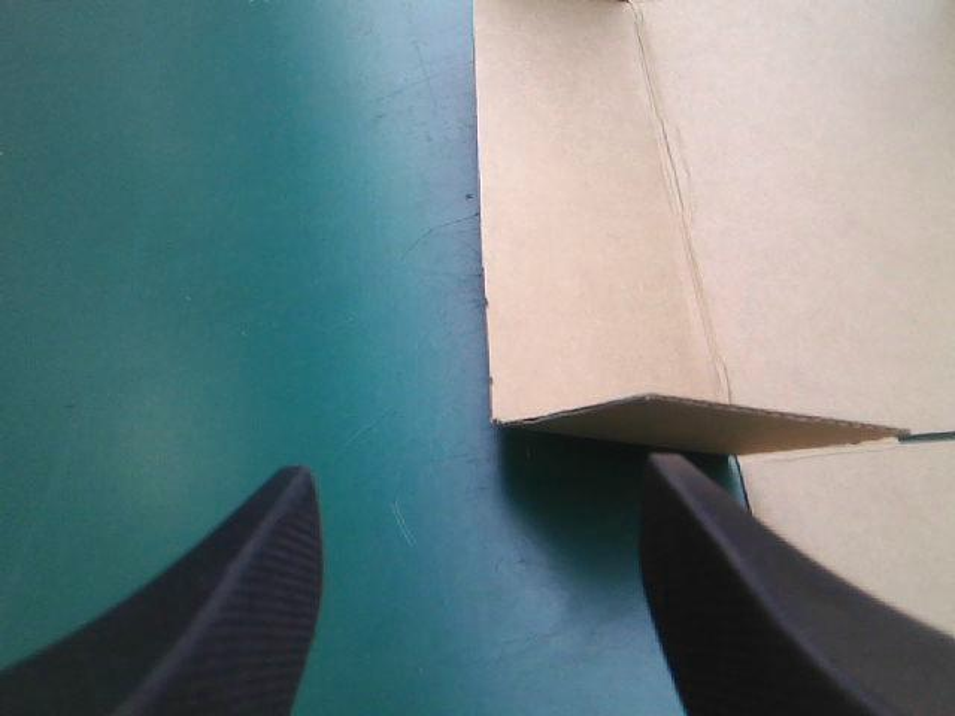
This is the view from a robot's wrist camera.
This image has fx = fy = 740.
Q1. Left/right offset of the box seen at [718, 178] with respect to the end effector? Report lengths in centimeters. Use signs: + is right.
A1. 11.9

Q2. Would moving the gripper 60 cm in its pointing direction leave it still before the box seen at [718, 178]?
A2. nope

